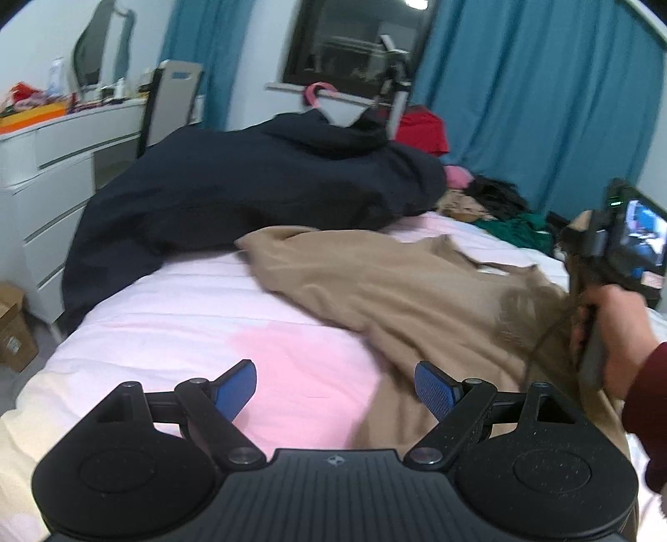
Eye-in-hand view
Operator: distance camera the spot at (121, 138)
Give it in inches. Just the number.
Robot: 35
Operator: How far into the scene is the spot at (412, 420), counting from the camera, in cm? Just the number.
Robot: 24
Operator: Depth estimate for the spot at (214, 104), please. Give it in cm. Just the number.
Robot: 170
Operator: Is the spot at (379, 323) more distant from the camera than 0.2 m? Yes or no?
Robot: yes
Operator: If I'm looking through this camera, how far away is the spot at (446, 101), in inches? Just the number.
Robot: 54
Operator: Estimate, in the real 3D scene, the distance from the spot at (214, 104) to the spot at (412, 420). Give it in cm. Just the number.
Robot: 219
